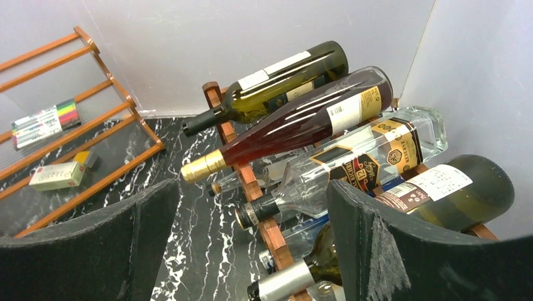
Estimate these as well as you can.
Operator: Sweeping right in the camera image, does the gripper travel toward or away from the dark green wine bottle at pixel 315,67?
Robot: toward
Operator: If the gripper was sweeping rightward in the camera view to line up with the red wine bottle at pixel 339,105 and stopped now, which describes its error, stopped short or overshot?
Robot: stopped short
